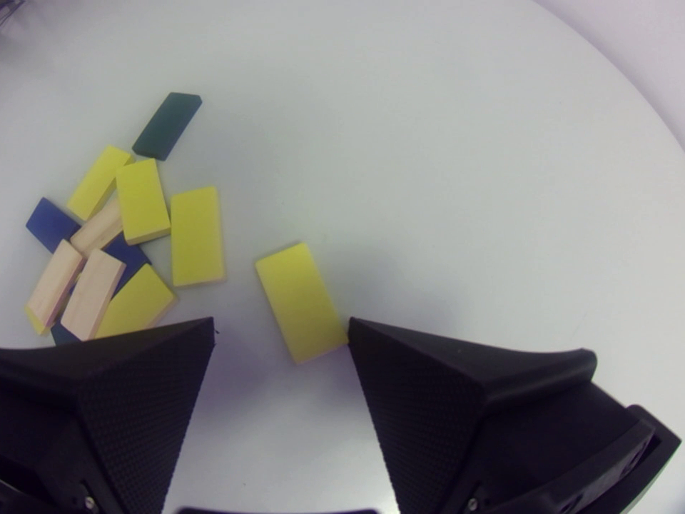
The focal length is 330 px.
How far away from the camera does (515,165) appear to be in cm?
14.8

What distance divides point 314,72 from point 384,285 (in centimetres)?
12.0

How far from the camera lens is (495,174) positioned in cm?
14.5

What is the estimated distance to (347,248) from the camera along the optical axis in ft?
0.425

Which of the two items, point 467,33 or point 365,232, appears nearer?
point 365,232

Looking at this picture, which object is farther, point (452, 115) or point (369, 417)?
point (452, 115)

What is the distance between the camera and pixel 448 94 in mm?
160

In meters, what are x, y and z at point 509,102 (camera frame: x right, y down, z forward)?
(0.105, -0.089, 0.163)

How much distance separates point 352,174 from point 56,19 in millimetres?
450

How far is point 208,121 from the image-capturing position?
146 millimetres

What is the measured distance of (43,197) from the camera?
123 mm

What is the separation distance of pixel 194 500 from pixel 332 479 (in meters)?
0.056

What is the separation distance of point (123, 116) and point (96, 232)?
0.077 meters

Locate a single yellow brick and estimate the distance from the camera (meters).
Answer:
(298, 300), 0.118 meters

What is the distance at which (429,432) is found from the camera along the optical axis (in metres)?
0.070

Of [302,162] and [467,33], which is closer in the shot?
[302,162]

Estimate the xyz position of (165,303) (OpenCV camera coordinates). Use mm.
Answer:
(-68, 19, 113)

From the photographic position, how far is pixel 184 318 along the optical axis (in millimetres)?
117
